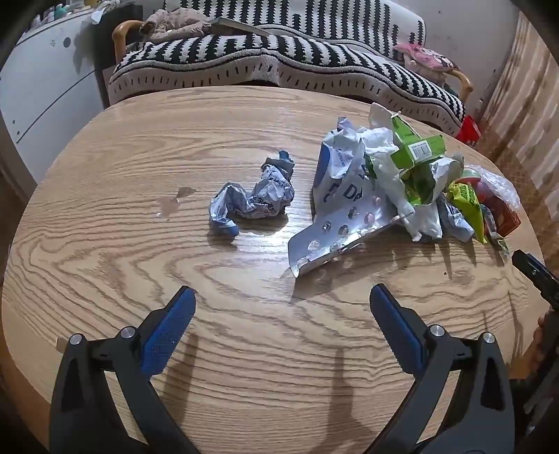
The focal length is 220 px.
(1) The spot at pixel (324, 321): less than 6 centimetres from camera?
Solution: No
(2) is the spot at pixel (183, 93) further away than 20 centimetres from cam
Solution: Yes
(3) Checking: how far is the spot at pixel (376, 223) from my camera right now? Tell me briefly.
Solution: It's about 15.5 centimetres away.
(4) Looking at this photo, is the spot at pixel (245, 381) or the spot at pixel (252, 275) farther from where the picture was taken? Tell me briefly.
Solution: Farther: the spot at pixel (252, 275)
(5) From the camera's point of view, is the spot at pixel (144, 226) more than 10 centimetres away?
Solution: Yes
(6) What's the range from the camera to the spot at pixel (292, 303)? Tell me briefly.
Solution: Roughly 14.9 centimetres from the viewpoint.
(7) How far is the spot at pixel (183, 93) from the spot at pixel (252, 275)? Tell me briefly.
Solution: Somewhere around 36.0 centimetres.
